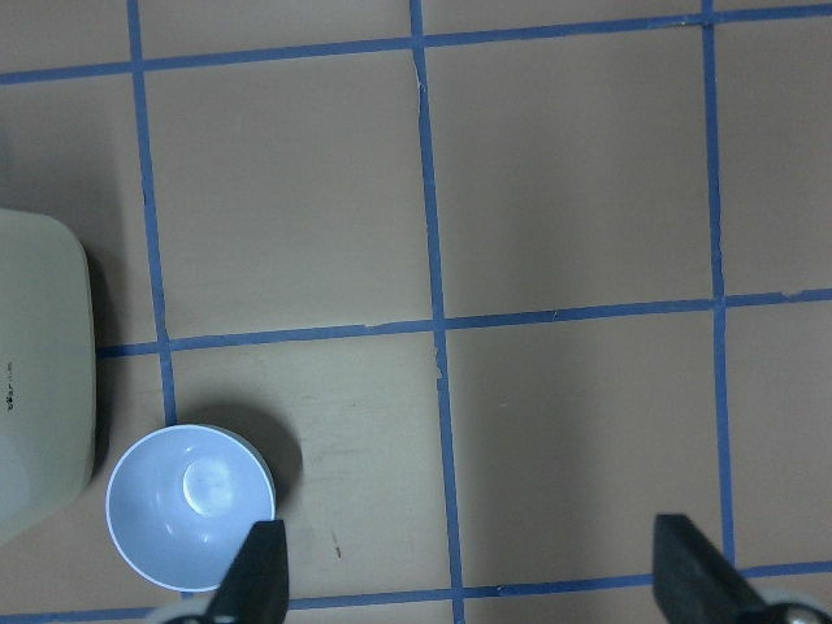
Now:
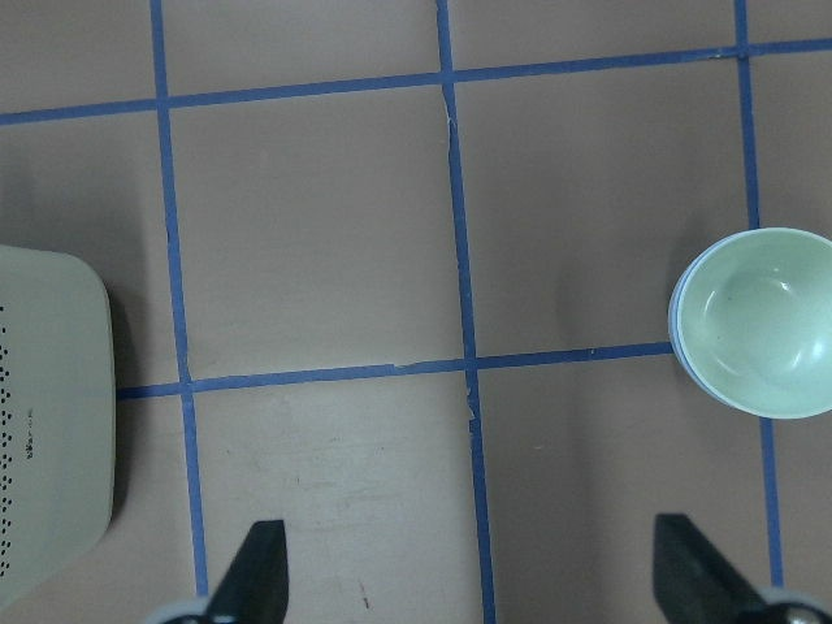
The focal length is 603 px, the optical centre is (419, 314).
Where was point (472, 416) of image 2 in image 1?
[440, 375]
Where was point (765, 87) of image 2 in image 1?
[728, 55]
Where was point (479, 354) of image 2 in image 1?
[447, 315]
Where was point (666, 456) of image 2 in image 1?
[625, 414]
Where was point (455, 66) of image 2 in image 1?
[425, 32]
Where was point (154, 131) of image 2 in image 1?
[129, 95]
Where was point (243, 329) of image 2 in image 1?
[219, 290]
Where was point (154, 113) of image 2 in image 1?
[129, 76]
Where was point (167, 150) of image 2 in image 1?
[142, 113]
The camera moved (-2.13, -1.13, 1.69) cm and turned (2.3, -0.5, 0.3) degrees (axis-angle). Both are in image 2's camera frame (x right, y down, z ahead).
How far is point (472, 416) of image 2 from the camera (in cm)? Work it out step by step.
Same point in image 1: (440, 375)
Lens distortion: small
Without the rotation = (440, 375) rotated by (-2.3, 0.5, -0.3) degrees = (446, 399)
Shift in x = 446 - 472 = -26 px
Pixels from centre = 446 - 419 = 27 px
Depth = (focal length × move right - pixels from centre × move ahead) / shift = (603 × (-2.13) - 27 × 1.69) / (-26) = (-1284.39 - 45.63) / (-26) = -1330.02 / (-26) = 51.2 cm
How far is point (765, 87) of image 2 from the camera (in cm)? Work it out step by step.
Same point in image 1: (728, 55)
Lens distortion: small
Without the rotation = (728, 55) rotated by (-2.3, 0.5, -0.3) degrees = (728, 81)
Shift in x = 728 - 765 = -37 px
Pixels from centre = 728 - 419 = 309 px
Depth = (focal length × move right - pixels from centre × move ahead) / shift = (603 × (-2.13) - 309 × 1.69) / (-37) = (-1284.39 - 522.21) / (-37) = -1806.6 / (-37) = 48.8 cm
